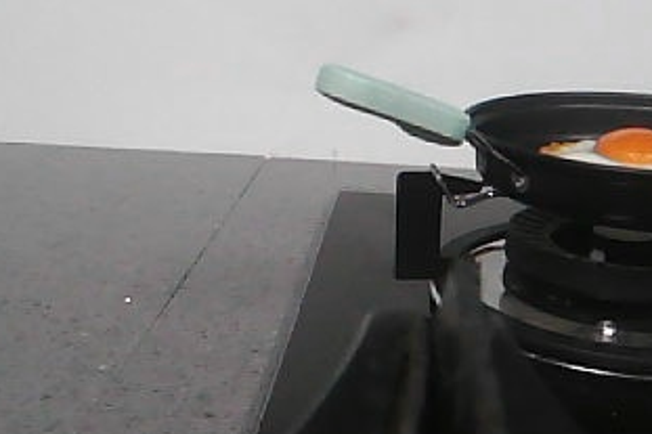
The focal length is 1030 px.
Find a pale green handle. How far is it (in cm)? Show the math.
Position in the image: (390, 101)
Opposite edges: (318, 79), (465, 132)
Size in the image = sqrt((465 - 318)**2 + (132 - 79)**2) = 156 px
Physical size ~ 6.1 cm
Depth = focal length * physical size / size in the image = 1030 * 6.1 / 156 = 40.3 cm
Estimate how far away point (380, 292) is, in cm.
48.7
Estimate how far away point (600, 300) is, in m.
0.429
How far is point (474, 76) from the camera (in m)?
0.727
